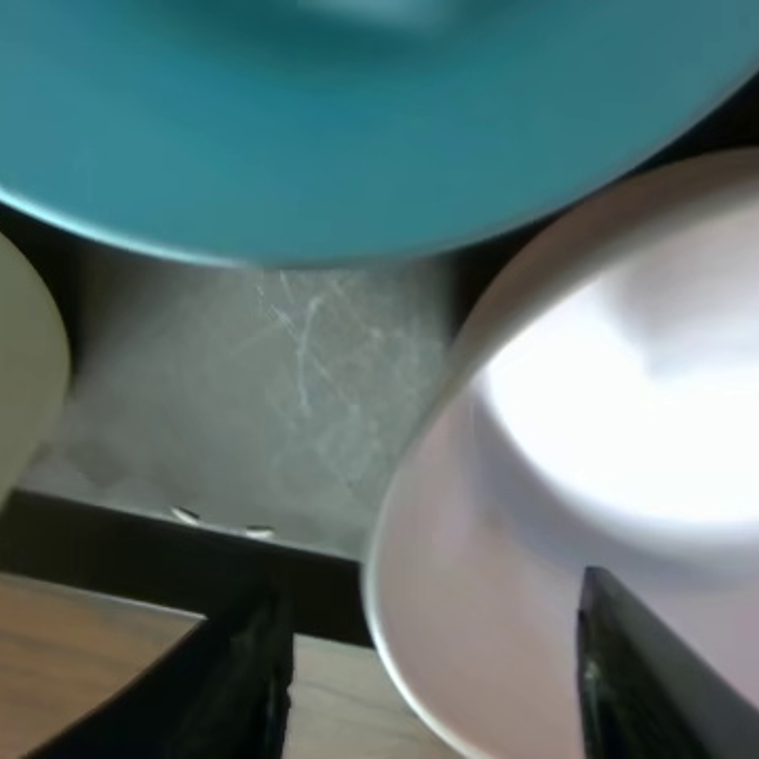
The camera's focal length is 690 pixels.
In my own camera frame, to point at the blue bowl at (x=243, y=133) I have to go up.
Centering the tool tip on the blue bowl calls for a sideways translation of 1 inch left.
